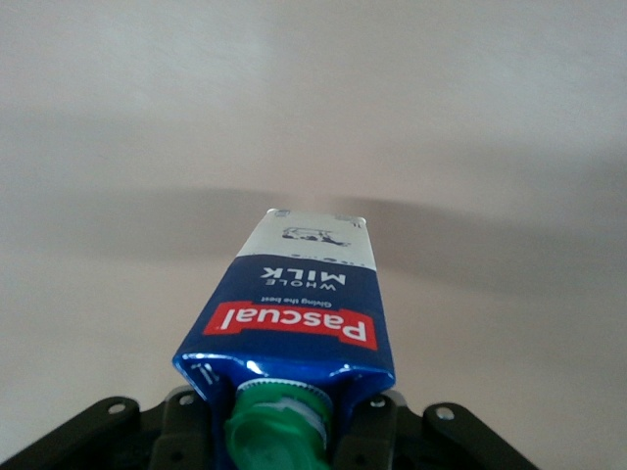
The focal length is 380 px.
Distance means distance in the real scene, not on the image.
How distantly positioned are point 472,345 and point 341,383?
43.9 cm

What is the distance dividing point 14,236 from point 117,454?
1.637 ft

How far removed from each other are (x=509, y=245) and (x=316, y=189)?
0.764ft

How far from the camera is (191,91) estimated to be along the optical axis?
0.401 meters

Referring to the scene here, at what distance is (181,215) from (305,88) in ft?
0.673

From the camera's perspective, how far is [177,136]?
419mm

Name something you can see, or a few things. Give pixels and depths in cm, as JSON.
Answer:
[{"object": "dark-blue carton", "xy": [299, 312], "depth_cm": 12.9}, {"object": "green cap", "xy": [280, 425], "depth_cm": 10.0}]

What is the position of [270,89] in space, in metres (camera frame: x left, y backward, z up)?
(0.048, -0.395, 0.156)

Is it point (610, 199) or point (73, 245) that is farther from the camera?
point (73, 245)

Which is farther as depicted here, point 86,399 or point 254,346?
point 86,399

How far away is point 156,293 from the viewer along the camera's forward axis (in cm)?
49.2

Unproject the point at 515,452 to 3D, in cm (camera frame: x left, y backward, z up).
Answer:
(-4.9, -9.3, -5.3)

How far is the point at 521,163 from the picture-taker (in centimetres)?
40.5

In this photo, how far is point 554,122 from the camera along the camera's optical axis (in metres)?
0.389

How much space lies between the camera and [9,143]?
433mm

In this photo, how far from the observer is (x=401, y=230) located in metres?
0.441

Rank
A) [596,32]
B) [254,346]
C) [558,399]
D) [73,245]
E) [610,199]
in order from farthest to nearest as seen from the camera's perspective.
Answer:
[558,399]
[73,245]
[610,199]
[596,32]
[254,346]

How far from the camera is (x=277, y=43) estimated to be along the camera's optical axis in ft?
1.245
